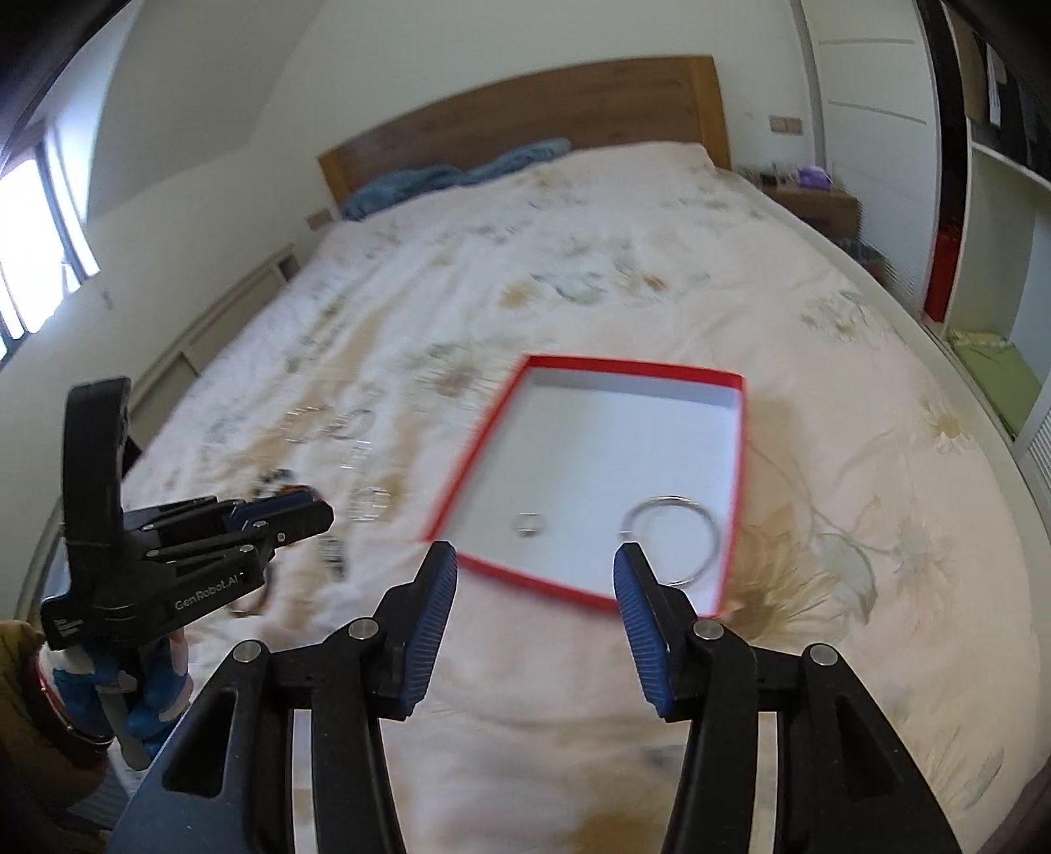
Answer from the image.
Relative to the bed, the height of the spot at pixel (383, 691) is 19.0 centimetres.
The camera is 25.7 centimetres above the bed.
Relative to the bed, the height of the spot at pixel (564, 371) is 2.3 centimetres.
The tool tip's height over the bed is 14.1 centimetres.
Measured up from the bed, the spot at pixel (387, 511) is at 0.0 centimetres.
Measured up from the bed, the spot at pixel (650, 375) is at 2.3 centimetres.
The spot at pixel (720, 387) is 1.6 centimetres above the bed.
